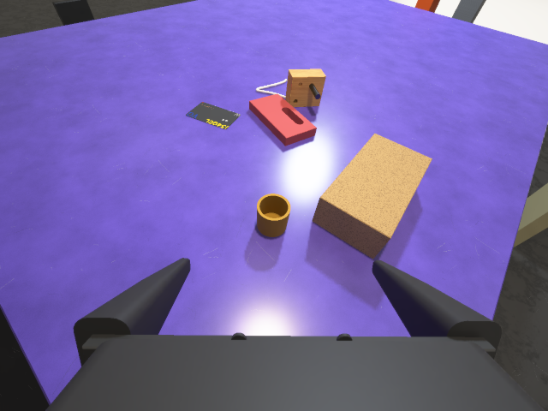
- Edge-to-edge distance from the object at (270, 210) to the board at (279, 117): 14.1 cm
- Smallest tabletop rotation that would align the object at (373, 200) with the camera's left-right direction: 53 deg
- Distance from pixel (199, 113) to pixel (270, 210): 25.9 cm
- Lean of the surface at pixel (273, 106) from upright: 90 deg
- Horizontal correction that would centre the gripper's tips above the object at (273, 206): 11.7 cm
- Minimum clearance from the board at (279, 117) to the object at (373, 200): 9.3 cm
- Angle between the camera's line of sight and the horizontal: 52 deg
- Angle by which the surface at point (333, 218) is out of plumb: 0 deg
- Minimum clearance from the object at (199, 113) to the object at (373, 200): 22.1 cm
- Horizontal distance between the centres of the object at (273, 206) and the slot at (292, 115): 22.8 cm
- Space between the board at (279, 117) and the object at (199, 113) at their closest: 2.5 cm
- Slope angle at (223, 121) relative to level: 0 deg
